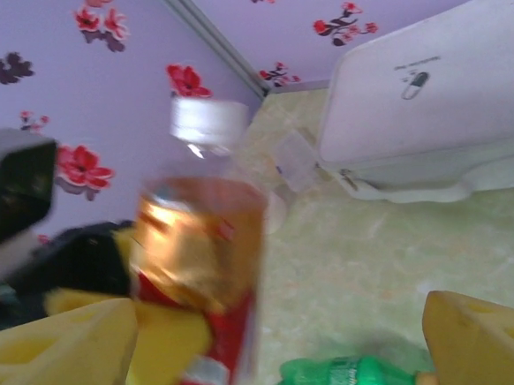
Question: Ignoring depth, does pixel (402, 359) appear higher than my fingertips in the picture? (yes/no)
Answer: no

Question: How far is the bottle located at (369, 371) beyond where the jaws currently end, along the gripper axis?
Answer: about 13.3cm

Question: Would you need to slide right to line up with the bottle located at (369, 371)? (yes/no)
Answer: yes

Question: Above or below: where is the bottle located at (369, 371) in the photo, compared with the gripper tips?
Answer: below

